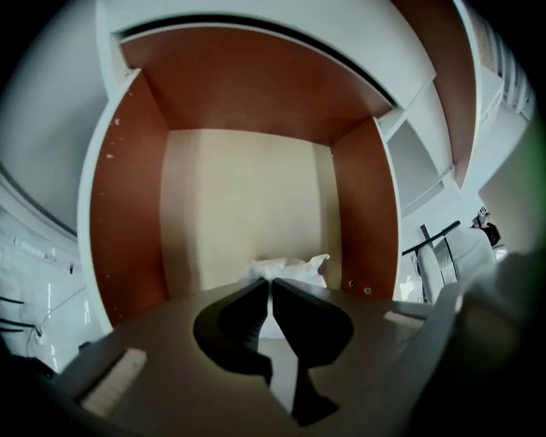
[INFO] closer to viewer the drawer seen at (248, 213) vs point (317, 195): the drawer seen at (248, 213)
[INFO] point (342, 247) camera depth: 8 inches
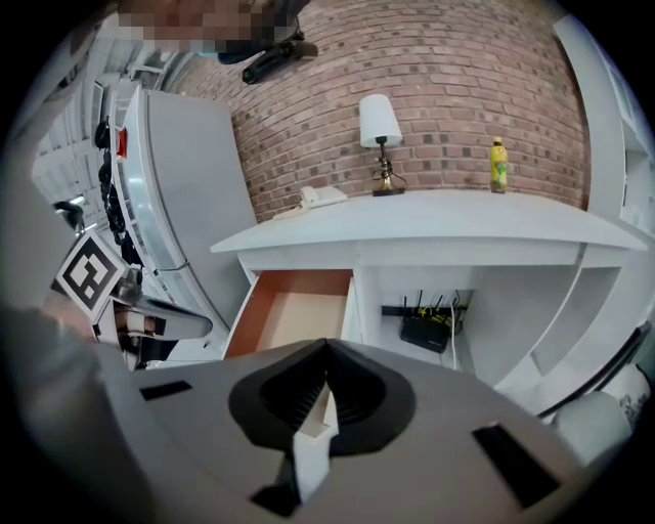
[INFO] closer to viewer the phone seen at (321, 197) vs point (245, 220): the phone seen at (321, 197)
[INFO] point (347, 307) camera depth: 11 inches
